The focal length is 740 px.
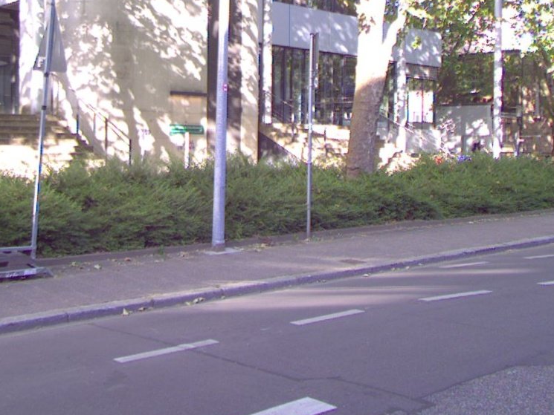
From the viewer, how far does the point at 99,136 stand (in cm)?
1865

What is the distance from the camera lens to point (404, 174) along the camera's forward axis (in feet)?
48.4

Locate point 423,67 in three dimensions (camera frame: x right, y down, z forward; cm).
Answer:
(717, -668, 3698)

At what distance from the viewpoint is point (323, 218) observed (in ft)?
41.2

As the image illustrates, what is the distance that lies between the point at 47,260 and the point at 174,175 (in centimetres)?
389

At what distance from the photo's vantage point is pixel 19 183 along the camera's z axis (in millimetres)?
9267

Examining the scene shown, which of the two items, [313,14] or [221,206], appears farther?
[313,14]

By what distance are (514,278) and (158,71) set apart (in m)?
12.7

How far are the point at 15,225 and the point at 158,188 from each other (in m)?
2.70

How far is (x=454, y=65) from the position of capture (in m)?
45.4

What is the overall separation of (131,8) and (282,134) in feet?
21.2

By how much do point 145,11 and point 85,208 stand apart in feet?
33.5

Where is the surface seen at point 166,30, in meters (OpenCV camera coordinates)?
(-3.01, -4.65, 19.67)

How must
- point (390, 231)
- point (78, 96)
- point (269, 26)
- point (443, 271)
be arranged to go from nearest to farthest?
point (443, 271) → point (390, 231) → point (78, 96) → point (269, 26)

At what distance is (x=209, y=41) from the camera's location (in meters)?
20.8

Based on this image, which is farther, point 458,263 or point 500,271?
point 458,263

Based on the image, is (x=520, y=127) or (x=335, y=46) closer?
(x=335, y=46)

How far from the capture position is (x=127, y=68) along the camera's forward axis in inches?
741

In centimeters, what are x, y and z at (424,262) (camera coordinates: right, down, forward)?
(209, 74, 1097)

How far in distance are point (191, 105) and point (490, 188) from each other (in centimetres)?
822

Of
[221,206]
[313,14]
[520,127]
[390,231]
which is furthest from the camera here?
[520,127]

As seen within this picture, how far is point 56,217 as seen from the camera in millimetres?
8876

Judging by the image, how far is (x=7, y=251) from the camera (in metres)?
7.93
